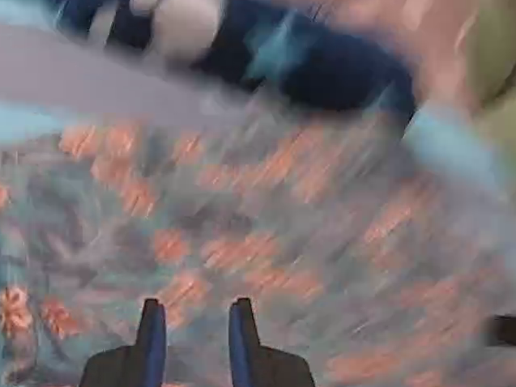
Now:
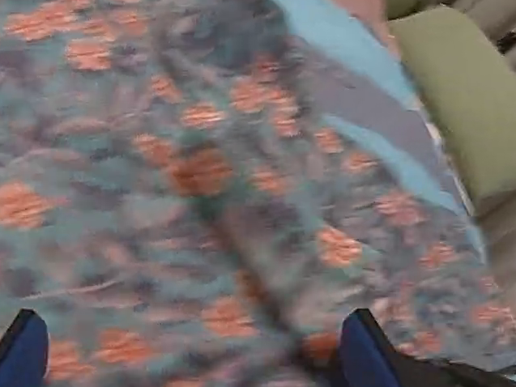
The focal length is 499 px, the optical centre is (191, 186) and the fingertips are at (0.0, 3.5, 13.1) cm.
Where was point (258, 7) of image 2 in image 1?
[402, 148]
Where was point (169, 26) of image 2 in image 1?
[349, 169]
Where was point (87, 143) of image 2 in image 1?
[329, 247]
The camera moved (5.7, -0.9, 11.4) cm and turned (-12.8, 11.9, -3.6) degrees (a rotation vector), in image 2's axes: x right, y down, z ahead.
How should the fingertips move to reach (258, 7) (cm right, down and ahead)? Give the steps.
In image 1: (402, 148)
Lens distortion: too large to triangulate
Depth by eye ≈ 27.8 cm
Right of the camera ≈ 4.0 cm
Down from the camera ≈ -10.5 cm
Offset = (right, down, depth) − fingertips = (4.0, -10.5, 27.8) − (0.0, 3.5, 13.1) = (4.0, -14.0, 14.7) cm
Between the fingers? no
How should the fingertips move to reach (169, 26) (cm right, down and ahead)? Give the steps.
In image 1: (349, 169)
Lens distortion: too large to triangulate
Depth by eye ≈ 25.7 cm
Right of the camera ≈ -1.1 cm
Down from the camera ≈ -8.6 cm
Offset = (right, down, depth) − fingertips = (-1.1, -8.6, 25.7) − (0.0, 3.5, 13.1) = (-1.1, -12.1, 12.6) cm
Between the fingers? no
